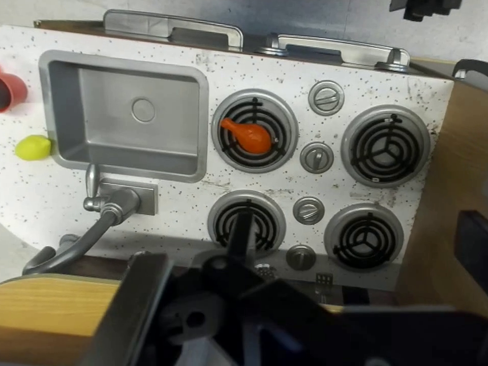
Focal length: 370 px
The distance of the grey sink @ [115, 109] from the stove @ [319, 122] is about 0.35 m.
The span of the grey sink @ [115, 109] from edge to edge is 0.25 m.
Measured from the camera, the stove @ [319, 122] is 0.56 m away.
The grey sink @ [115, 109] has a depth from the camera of 0.64 m.
